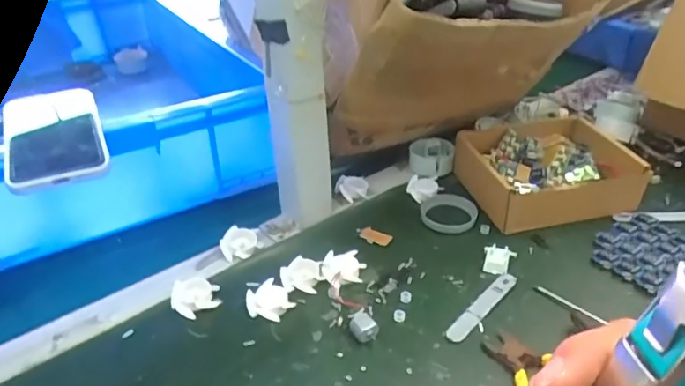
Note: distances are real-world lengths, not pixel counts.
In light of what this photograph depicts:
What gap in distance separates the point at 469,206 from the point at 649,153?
273 millimetres

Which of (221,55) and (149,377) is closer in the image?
(149,377)

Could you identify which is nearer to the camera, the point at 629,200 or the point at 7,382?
the point at 7,382

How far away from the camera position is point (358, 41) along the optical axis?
493 mm

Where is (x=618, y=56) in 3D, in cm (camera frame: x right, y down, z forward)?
(48.5, -24.0, 95.0)

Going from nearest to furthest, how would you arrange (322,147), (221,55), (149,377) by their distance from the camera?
(149,377), (322,147), (221,55)

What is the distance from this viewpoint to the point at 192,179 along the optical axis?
59.2 cm

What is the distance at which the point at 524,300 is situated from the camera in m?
0.478

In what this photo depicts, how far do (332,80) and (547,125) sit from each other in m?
0.296

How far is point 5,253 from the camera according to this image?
1.699 ft

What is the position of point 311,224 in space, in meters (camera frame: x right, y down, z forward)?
(-0.032, 0.033, 0.573)

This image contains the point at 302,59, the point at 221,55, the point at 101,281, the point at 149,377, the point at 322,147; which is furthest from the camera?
the point at 221,55

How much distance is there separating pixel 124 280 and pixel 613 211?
0.532 metres

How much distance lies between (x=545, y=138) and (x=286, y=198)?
12.91 inches

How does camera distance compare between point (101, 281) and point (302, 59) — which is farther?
point (101, 281)

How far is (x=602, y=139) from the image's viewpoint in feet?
2.085

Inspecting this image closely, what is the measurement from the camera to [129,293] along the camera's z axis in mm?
505

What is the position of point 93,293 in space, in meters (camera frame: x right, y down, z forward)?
(-0.262, 0.106, 0.585)

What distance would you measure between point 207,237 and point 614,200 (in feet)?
1.466

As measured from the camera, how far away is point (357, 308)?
0.460m

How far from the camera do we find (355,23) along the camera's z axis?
0.485m

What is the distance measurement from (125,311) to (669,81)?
0.620 m

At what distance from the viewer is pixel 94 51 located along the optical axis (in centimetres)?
99.6
